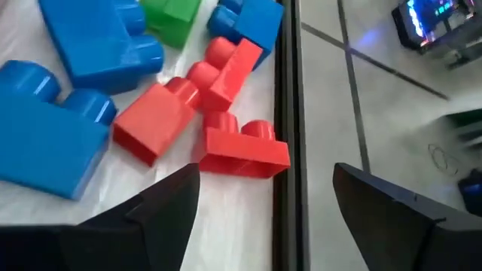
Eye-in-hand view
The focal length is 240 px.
- Are the gripper's fingertips right or left of the blue block at (111, 55) from this viewpoint?
- right
- For the red block at (149, 125) to reach the location of the blue block at (111, 55), what distances along the camera's left/right, up/down and forward/back are needed?
- left: 2.5 centimetres / up: 4.4 centimetres / forward: 0.2 centimetres
